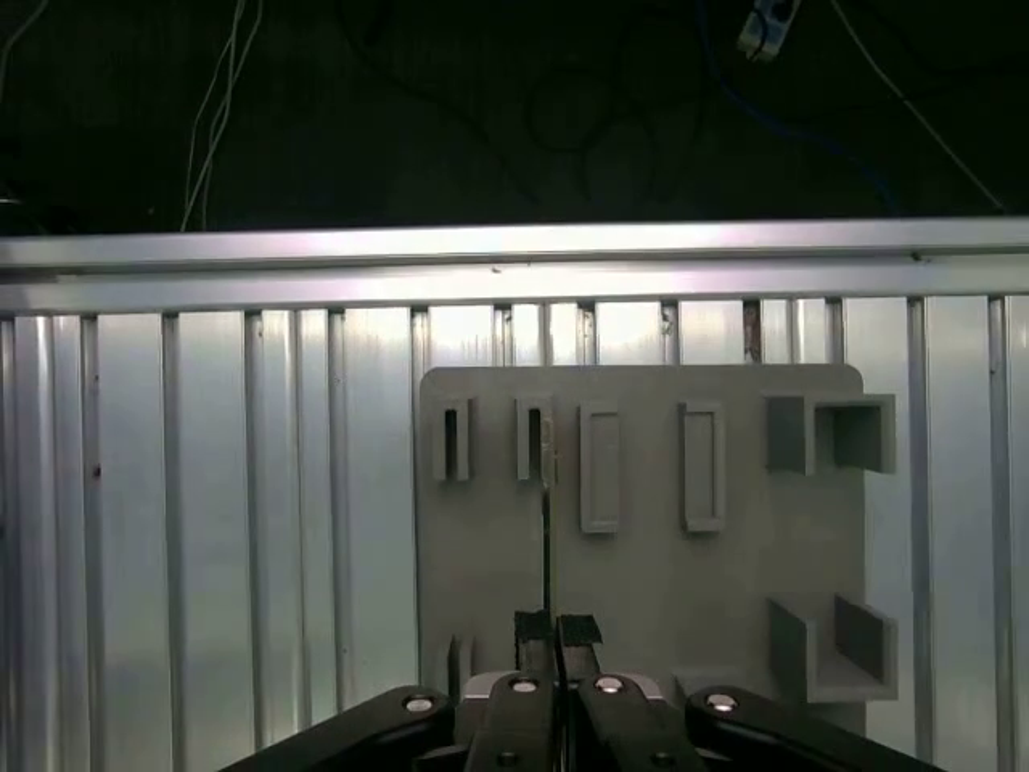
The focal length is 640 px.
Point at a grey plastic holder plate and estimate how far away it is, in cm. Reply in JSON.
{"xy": [709, 502], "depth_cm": 28.7}
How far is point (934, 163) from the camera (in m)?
1.14
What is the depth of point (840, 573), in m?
0.30
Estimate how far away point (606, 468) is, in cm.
28.8
